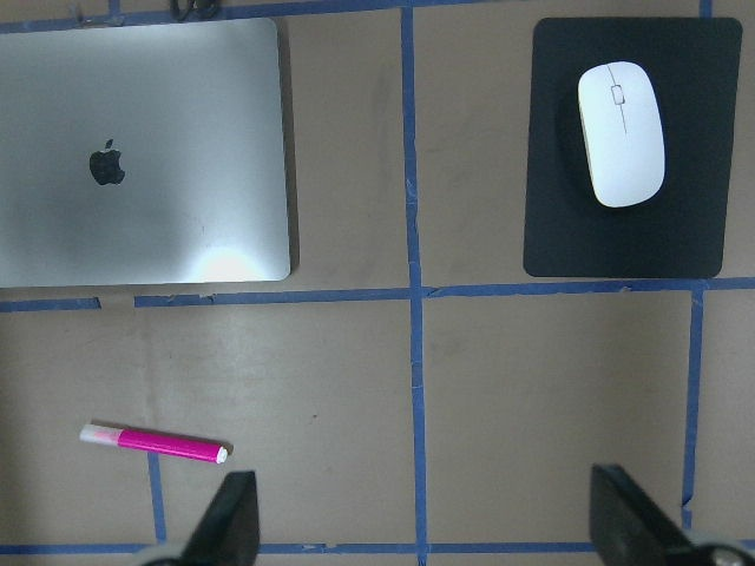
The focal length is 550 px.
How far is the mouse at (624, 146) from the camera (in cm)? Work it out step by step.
Physical size ≈ 11.3 cm
Endpoints: (611, 62), (634, 204)
Size in pixels = √((634 − 611)² + (204 − 62)²) = 144 px
Depth = focal length × physical size / size in pixels = 550 × 11.3 / 144 = 43.2 cm
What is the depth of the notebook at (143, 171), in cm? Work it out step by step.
Physical size ≈ 21.4 cm
Endpoints: (140, 26), (147, 283)
Size in pixels = √((147 − 140)² + (283 − 26)²) = 257 px
Depth = focal length × physical size / size in pixels = 550 × 21.4 / 257 = 45.8 cm
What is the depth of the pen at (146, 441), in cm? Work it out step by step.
Physical size ≈ 13.8 cm
Endpoints: (82, 431), (226, 454)
Size in pixels = √((226 − 82)² + (454 − 431)²) = 146 px
Depth = focal length × physical size / size in pixels = 550 × 13.8 / 146 = 52.0 cm
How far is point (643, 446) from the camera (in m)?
0.484
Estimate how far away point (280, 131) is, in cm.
45.6
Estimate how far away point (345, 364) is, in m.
0.488
